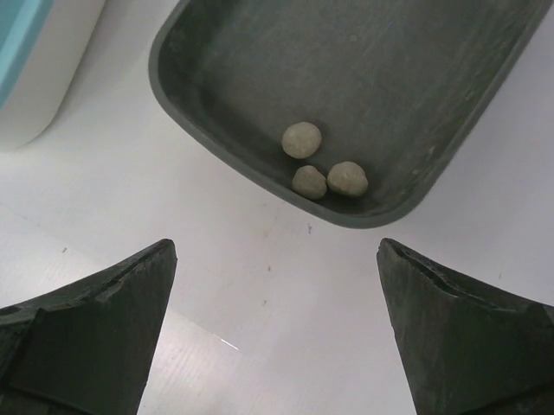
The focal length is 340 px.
Okay, point 348,214 versus point 160,382: which one's closer to the camera?
(1) point 348,214
(2) point 160,382
1
Okay, point 50,375 versus point 391,129: which one's closer to the camera?
(1) point 50,375
(2) point 391,129
1
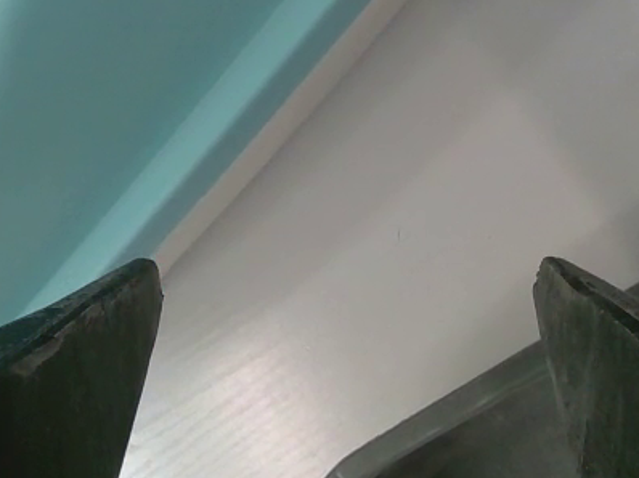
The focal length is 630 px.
Okay, point 52,186 versus point 350,226: which one's closer to the camera?
(1) point 350,226
(2) point 52,186
2
Okay, point 122,55 versus point 60,413: which one's closer to the camera?
(1) point 122,55
(2) point 60,413
2
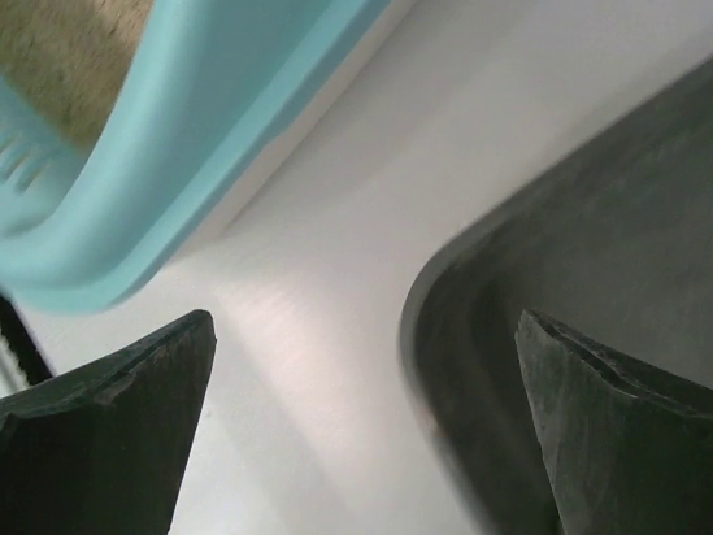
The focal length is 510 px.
Okay, point 696,134 versus point 557,473: which one's closer to the camera?
(1) point 696,134
(2) point 557,473
2
Okay, point 133,136 versus point 290,127: which one's closer to the camera?
(1) point 133,136
(2) point 290,127
1
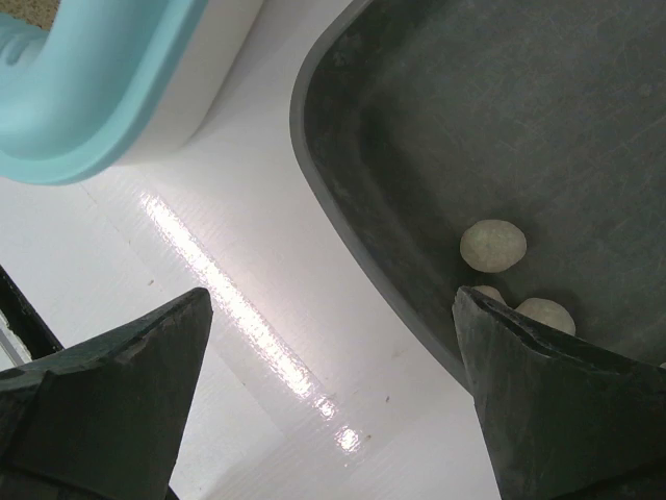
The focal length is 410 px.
Okay, point 119,205 versus point 398,371: which one's closer to the camera?
(1) point 119,205
(2) point 398,371
2
